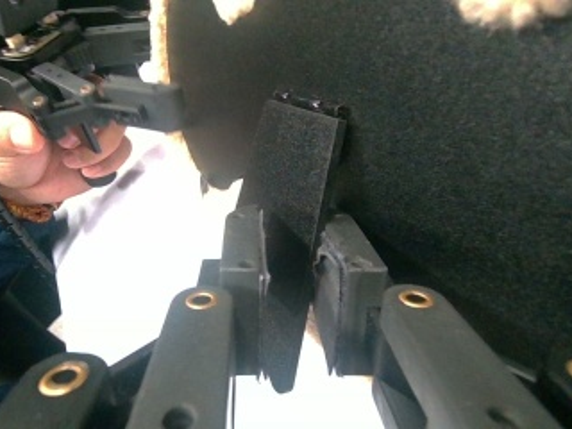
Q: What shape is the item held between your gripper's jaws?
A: Long, flat and rectangular
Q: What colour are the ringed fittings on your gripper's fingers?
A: They are a brassy gold colour.
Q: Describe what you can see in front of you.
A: Your gripper's jaws are closed around a flat, dark piece in front of a large dark panel with tan, fluffy edging. At the upper left, a person's hand is holding another mechanical gripper. The area behind is bright white.
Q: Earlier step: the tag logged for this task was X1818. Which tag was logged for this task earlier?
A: The tag logged earlier was X1818.
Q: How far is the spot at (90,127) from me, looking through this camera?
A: 20.4 cm
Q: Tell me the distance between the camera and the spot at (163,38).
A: 18.5 cm
